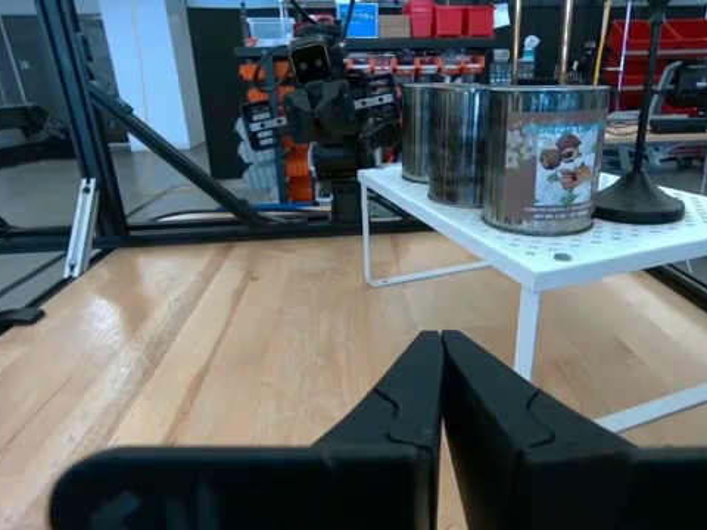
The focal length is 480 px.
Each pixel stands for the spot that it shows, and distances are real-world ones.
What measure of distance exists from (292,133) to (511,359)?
13.69 inches

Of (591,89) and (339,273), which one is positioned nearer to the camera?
(591,89)

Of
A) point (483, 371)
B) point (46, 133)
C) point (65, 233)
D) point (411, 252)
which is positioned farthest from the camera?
point (46, 133)

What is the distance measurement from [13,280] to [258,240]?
32.1cm

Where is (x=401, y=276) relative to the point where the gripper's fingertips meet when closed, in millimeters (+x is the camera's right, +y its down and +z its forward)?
(41, -6, 485)

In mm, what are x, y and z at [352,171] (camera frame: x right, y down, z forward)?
(0, -139, 715)

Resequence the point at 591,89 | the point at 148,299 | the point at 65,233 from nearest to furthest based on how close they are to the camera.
the point at 591,89 → the point at 148,299 → the point at 65,233

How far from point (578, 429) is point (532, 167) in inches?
9.86

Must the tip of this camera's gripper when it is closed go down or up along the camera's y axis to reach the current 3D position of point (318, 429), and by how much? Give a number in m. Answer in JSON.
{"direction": "down", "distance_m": 0.098}

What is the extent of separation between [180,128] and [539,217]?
5024 millimetres

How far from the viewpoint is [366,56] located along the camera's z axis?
223.6cm

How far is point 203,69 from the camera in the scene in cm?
431.9

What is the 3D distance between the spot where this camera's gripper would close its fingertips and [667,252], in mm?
233

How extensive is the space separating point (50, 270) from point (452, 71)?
2.010 meters

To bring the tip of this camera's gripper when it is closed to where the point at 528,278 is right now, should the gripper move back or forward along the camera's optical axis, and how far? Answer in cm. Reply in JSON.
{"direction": "forward", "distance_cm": 14.5}

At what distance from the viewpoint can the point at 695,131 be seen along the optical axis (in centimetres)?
229.8

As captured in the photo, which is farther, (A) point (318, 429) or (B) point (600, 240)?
(A) point (318, 429)

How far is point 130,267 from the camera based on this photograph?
682 millimetres

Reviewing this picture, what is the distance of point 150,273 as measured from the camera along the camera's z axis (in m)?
0.659

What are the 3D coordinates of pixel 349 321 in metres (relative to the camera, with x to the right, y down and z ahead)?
(-0.003, 0.058, 0.493)

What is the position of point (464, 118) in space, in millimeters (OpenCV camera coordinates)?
(81, -106, 342)

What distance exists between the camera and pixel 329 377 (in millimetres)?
403

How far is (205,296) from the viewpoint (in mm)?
575

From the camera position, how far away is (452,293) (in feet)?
1.775

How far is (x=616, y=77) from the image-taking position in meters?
4.568

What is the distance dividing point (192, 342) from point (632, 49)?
5.471 metres

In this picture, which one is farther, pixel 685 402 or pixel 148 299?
pixel 148 299
